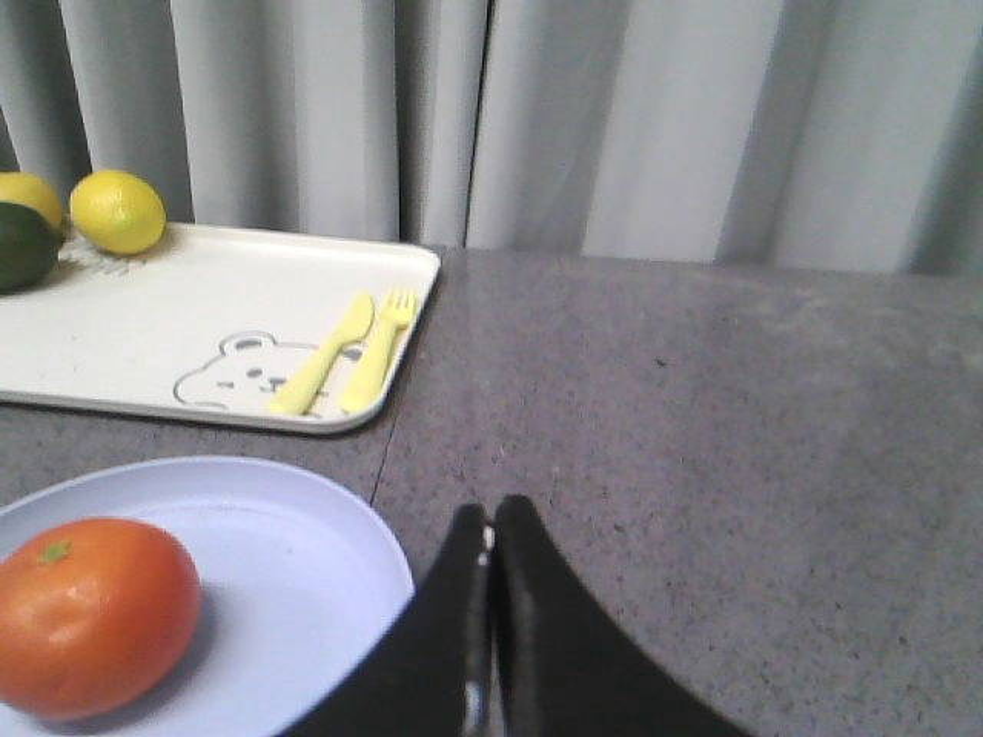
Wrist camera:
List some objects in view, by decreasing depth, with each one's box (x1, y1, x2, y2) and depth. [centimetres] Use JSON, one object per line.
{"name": "yellow lemon", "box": [0, 172, 65, 229], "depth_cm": 60.2}
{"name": "yellow lemon", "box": [69, 169, 166, 255], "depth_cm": 59.0}
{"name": "yellow fork", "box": [341, 290, 418, 413], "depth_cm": 55.3}
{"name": "white tray", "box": [0, 224, 441, 435], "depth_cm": 52.8}
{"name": "yellow knife", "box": [267, 293, 375, 415], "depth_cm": 45.5}
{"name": "white plate", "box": [0, 456, 413, 737], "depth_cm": 34.2}
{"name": "red tomato", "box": [0, 517, 201, 720], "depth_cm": 25.4}

